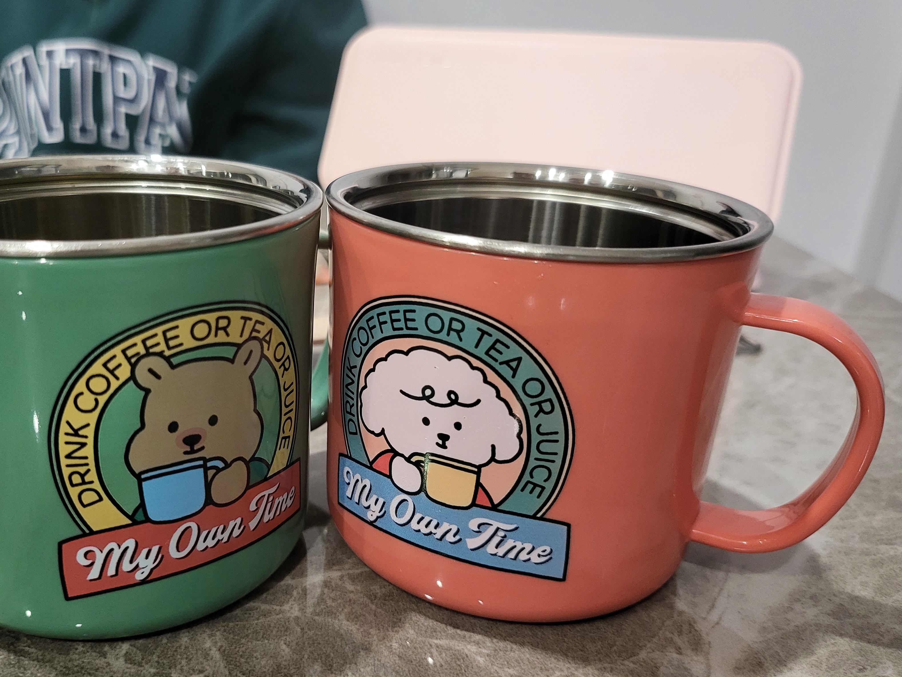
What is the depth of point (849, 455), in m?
0.15
